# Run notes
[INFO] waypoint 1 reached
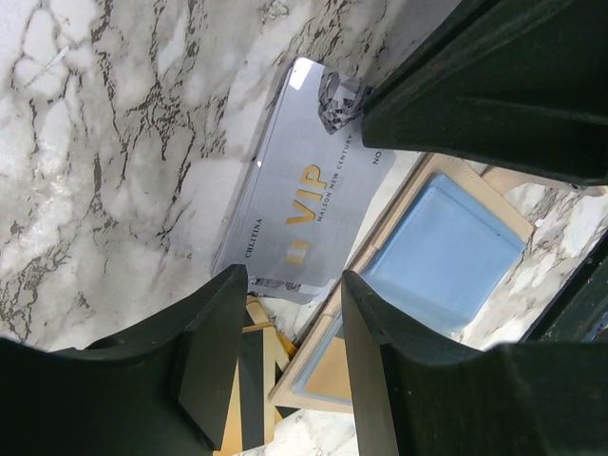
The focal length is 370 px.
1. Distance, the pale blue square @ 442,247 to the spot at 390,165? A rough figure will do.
approx. 6 cm
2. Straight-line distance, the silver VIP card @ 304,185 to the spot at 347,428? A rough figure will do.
approx. 18 cm
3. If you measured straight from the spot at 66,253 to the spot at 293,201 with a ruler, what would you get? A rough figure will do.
approx. 9 cm
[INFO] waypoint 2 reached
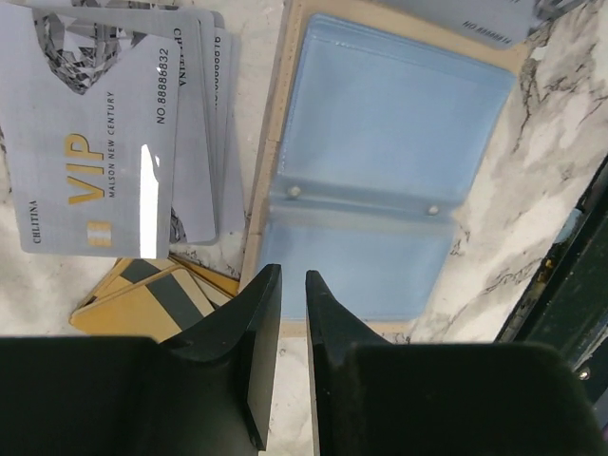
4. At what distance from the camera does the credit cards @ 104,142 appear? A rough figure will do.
approx. 13 cm
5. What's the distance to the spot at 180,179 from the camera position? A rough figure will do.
approx. 14 cm
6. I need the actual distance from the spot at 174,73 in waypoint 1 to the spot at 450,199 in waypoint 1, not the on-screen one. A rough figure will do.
approx. 13 cm
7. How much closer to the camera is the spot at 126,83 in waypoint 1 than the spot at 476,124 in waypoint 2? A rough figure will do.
4 cm
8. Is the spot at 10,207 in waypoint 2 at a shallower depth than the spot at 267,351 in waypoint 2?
no
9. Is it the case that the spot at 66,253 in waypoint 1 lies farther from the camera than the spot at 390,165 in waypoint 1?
no
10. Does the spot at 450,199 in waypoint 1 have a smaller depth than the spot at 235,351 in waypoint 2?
no
